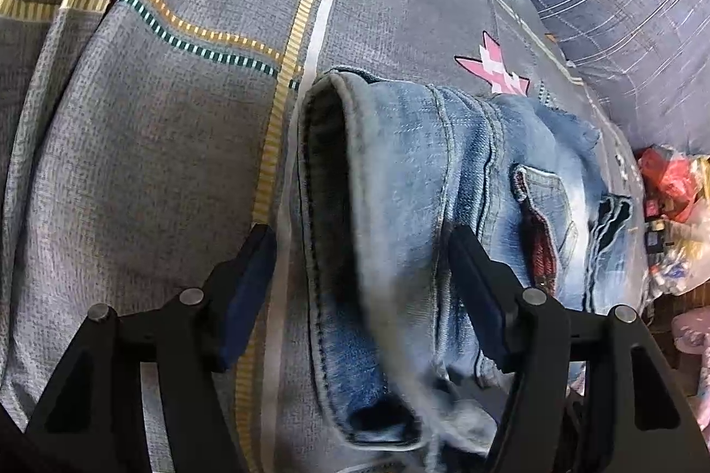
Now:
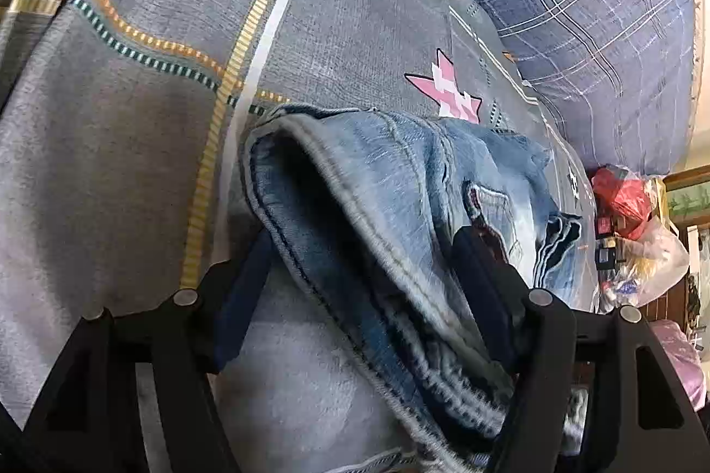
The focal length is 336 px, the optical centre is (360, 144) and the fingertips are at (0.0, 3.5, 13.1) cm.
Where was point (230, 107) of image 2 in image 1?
[293, 90]
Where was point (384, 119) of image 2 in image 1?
[434, 93]
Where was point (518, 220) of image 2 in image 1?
[572, 200]
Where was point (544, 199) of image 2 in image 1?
[596, 178]
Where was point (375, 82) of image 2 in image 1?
[428, 65]
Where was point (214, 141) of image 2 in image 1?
[278, 126]
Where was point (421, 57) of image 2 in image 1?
[469, 40]
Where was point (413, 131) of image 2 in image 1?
[460, 111]
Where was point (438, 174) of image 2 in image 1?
[481, 157]
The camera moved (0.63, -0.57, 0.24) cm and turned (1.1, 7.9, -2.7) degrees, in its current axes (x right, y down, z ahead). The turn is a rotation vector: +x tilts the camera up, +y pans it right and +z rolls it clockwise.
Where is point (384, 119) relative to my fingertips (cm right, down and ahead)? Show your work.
In image 1: (434, 93)
Lens distortion: too large to triangulate
Estimated depth ~ 12.3 cm
Right of the camera = (x - centre x) * depth / focal length = (384 - 360) * 12.3 / 336 = 0.9 cm
Down from the camera = (y - centre y) * depth / focal length = (119 - 144) * 12.3 / 336 = -0.9 cm
Offset = (right, down, depth) - fingertips = (0.9, -0.9, 12.3) - (0.0, 3.5, 13.1) = (0.9, -4.4, -0.8) cm
Between the fingers? no
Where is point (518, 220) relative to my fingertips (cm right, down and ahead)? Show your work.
In image 1: (572, 200)
Lens distortion: too large to triangulate
Estimated depth ~ 24.0 cm
Right of the camera ~ 12.5 cm
Down from the camera ~ 6.0 cm
Offset = (right, down, depth) - fingertips = (12.5, 6.0, 24.0) - (0.0, 3.5, 13.1) = (12.5, 2.5, 10.9) cm
Between the fingers? no
